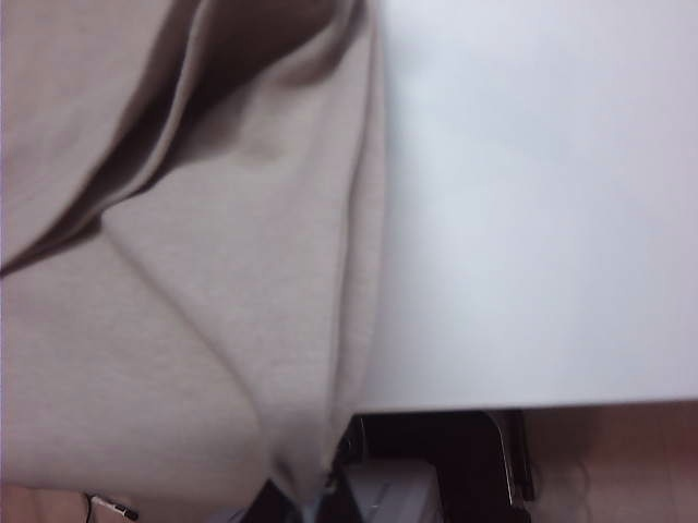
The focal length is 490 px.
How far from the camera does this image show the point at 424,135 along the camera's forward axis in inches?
5.38

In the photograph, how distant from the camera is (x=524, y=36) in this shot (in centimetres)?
12.5

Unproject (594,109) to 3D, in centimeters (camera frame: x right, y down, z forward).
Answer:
(5.9, -3.7, 12.2)

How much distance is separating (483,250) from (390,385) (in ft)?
0.164

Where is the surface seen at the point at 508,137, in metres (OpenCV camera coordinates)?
(0.040, -0.032, 0.129)

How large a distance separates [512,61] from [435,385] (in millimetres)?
91

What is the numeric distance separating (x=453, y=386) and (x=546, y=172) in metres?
0.065

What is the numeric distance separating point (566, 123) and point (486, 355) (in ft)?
0.213

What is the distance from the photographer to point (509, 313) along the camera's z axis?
136 millimetres

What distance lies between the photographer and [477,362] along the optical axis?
0.464 ft

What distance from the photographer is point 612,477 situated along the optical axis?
742 mm

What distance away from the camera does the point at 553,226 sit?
129 millimetres

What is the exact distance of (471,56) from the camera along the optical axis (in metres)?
0.130

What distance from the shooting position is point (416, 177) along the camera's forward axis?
5.47 inches

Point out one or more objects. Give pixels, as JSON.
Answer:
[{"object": "T-shirt", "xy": [197, 328]}]
